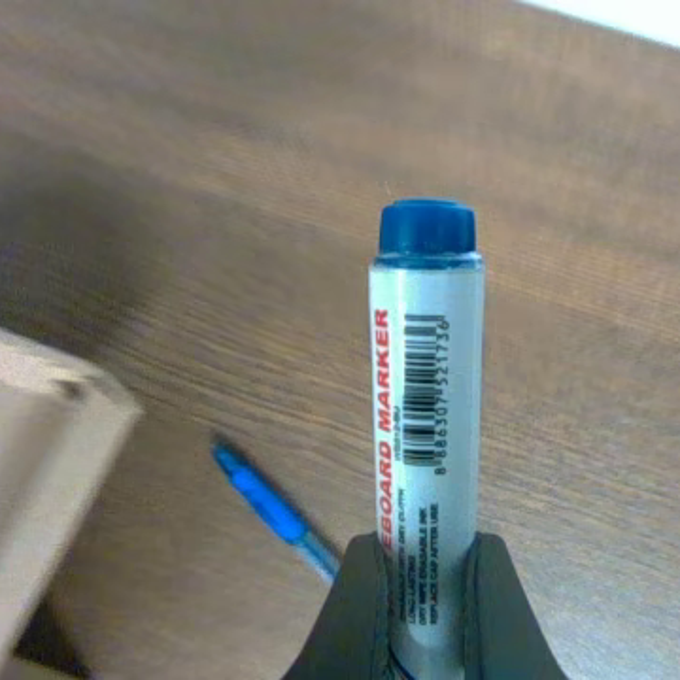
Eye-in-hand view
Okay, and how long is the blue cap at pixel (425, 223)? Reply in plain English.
The object referred to as the blue cap at pixel (425, 223) is roughly 12 mm long.
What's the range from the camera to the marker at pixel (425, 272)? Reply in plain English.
The camera is separated from the marker at pixel (425, 272) by 73 mm.
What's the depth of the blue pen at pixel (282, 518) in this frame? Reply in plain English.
The blue pen at pixel (282, 518) appears at a camera distance of 275 mm.
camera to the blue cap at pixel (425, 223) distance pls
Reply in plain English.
The camera is separated from the blue cap at pixel (425, 223) by 74 mm.
